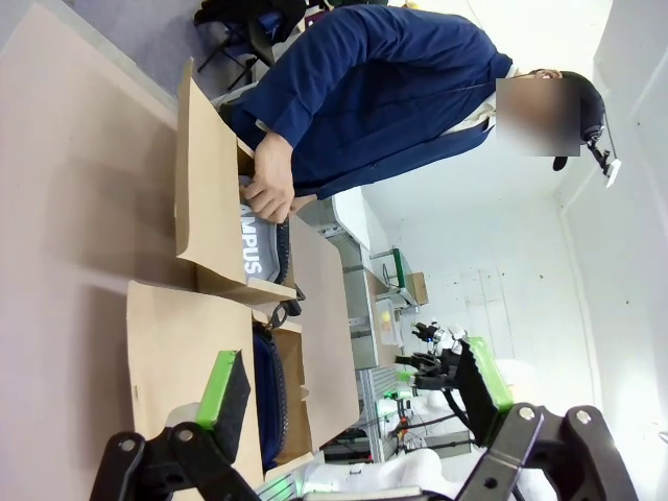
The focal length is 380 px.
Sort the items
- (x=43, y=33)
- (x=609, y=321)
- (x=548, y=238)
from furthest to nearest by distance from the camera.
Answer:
(x=548, y=238), (x=609, y=321), (x=43, y=33)

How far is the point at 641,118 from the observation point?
201.4 centimetres

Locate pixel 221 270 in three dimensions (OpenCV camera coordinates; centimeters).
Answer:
(-13.2, 1.7, 43.2)

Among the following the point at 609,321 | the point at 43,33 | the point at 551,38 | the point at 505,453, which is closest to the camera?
the point at 505,453

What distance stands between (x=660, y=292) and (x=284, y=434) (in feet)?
9.676

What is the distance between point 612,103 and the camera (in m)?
2.329

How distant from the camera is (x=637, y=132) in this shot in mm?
2102

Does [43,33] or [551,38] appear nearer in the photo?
[43,33]

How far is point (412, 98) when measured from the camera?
762mm

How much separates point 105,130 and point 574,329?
3.891 metres

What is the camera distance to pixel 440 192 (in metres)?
3.618

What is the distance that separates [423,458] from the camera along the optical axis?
0.885 metres

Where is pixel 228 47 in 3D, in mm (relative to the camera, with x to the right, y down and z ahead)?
(-684, -1348, 2127)

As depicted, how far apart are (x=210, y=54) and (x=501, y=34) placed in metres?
1.996

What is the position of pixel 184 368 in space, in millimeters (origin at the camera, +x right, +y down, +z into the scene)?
(-159, 120, 370)

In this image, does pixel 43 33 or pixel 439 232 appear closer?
pixel 43 33

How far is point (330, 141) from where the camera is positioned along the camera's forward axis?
0.849 m

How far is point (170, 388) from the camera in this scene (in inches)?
13.54

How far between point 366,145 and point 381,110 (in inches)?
3.63

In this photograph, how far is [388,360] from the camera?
2421 mm

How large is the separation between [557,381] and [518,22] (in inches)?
121.84

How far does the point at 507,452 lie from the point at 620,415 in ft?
12.238

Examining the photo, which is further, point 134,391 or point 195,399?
point 195,399
